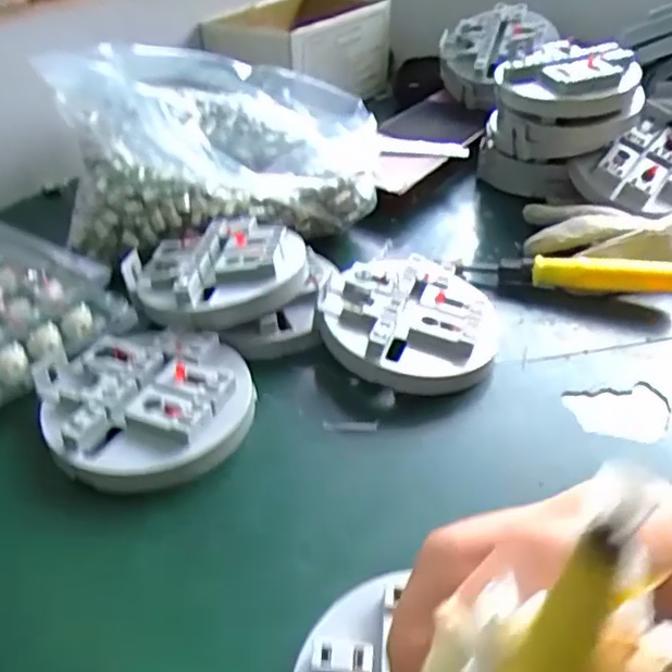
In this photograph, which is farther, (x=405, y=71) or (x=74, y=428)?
(x=405, y=71)

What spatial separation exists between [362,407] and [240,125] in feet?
0.914

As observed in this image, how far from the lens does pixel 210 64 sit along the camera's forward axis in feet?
1.691

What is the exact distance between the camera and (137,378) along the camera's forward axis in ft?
1.124

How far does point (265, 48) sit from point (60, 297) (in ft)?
1.093

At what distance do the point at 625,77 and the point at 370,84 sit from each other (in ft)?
1.013

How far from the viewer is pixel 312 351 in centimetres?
39.0

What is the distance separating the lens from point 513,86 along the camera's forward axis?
49.3cm

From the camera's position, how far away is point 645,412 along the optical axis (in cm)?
35.5

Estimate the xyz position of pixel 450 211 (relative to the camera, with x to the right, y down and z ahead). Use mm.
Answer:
(98, -107, 570)

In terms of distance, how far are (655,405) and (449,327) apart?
0.117 meters

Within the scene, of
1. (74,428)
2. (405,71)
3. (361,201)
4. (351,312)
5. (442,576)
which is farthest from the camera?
(405,71)

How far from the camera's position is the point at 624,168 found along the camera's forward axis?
509 mm

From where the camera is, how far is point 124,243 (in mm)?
443

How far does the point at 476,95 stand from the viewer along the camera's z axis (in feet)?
2.024

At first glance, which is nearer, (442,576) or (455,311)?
(442,576)

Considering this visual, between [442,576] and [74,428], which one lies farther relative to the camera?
[74,428]

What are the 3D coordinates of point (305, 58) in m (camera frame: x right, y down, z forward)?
(-0.030, -0.270, 0.646)

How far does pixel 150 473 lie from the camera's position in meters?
0.306

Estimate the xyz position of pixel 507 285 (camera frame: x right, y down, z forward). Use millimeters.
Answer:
(116, -34, 453)

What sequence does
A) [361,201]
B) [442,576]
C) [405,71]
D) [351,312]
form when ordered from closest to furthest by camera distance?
[442,576]
[351,312]
[361,201]
[405,71]

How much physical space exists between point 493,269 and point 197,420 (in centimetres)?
23.3

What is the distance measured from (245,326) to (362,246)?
0.477ft
